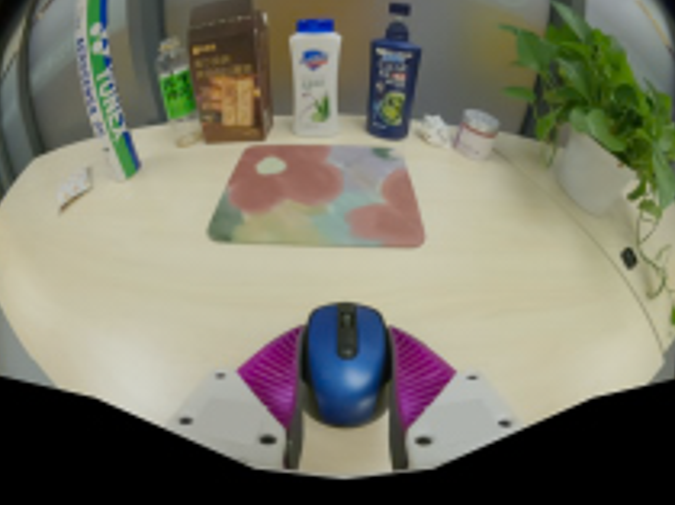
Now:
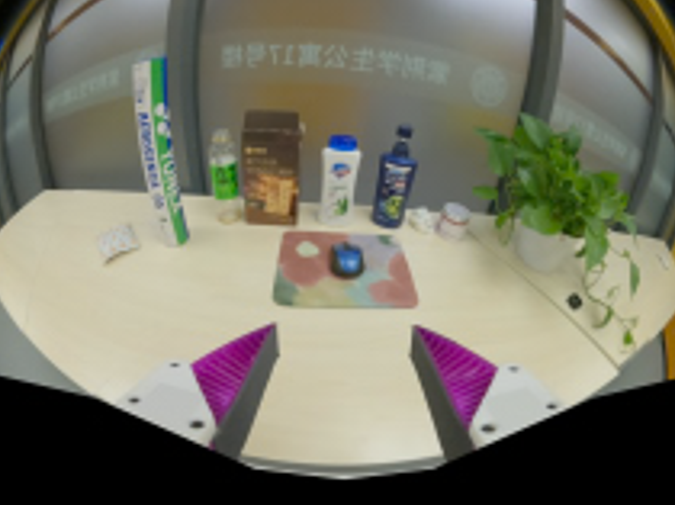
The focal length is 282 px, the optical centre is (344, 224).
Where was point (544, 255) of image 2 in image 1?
[595, 189]
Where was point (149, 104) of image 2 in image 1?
[85, 26]
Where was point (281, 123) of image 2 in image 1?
[232, 11]
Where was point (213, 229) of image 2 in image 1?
[168, 156]
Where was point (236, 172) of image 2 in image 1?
[188, 82]
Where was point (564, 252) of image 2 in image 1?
[615, 191]
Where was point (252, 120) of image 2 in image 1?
[199, 15]
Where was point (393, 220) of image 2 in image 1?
[394, 127]
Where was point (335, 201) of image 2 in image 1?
[312, 102]
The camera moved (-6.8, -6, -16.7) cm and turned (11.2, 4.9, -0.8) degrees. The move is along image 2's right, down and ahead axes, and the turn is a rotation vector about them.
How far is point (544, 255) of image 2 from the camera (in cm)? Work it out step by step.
Same point in image 1: (595, 189)
Lens distortion: too large to triangulate
Estimated depth ≈ 54.4 cm
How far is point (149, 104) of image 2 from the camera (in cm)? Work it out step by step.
Same point in image 1: (85, 26)
Lens distortion: too large to triangulate
Estimated depth ≈ 34.9 cm
